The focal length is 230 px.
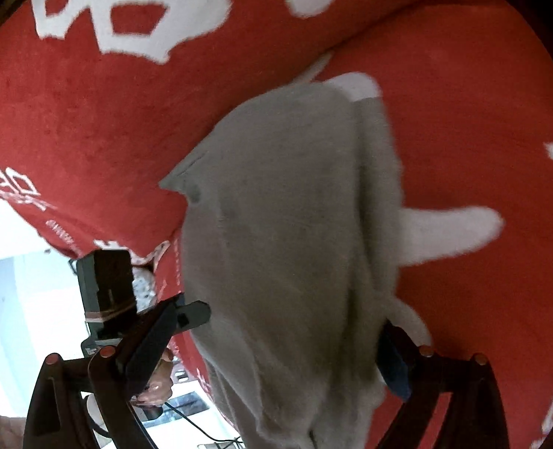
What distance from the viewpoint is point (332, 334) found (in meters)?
0.11

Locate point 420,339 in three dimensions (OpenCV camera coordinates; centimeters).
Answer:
(7.4, 5.6, 8.7)

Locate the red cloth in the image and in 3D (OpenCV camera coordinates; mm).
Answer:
(85, 117), at (-136, -82, 108)

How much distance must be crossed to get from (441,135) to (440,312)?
84 mm

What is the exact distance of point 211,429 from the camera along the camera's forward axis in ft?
6.29

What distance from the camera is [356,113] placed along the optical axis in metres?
0.12

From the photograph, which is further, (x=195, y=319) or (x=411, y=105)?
(x=195, y=319)

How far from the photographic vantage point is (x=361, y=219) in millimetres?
115

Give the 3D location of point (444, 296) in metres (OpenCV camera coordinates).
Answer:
(0.080, 0.032, 0.082)

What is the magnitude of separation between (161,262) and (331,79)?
2.596ft

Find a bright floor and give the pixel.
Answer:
[12, 283]

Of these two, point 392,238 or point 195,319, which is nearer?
point 392,238

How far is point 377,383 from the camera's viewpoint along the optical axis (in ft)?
0.31

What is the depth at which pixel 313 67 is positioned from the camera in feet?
0.45

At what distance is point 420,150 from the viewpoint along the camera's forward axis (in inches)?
3.65

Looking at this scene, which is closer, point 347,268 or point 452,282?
point 452,282

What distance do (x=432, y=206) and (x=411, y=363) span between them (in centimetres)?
6.9

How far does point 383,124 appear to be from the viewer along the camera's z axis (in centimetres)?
10.7

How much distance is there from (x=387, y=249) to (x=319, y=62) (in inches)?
5.34
